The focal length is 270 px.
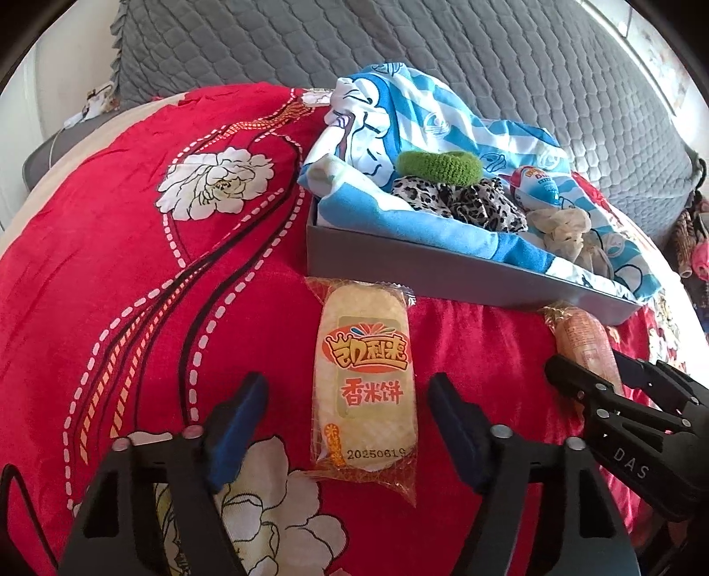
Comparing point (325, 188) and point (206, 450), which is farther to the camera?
point (325, 188)

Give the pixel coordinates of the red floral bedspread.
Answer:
(111, 284)

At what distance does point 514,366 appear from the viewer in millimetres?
134

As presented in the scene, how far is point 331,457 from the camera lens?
8.3cm

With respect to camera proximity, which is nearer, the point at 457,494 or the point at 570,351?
the point at 457,494

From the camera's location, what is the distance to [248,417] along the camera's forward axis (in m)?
0.087

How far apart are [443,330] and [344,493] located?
0.316 ft

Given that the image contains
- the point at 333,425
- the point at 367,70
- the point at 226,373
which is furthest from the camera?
the point at 367,70

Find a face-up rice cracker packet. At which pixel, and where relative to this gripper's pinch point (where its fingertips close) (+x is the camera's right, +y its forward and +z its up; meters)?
[366,386], offset (0.006, -0.033, 0.004)

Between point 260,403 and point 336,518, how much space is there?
0.189ft

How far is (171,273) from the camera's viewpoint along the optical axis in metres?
0.123

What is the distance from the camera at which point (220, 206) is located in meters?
0.156

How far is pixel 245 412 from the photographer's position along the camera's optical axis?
85 mm

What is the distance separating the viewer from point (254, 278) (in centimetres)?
13.7

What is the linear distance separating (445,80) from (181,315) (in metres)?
0.580

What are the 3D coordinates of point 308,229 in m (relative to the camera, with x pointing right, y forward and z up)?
(-0.019, 0.121, 0.034)

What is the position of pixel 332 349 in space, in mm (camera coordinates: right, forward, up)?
(-7, 104, -18)

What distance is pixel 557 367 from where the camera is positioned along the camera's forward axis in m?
0.123

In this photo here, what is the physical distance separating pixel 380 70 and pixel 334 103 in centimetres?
8.5
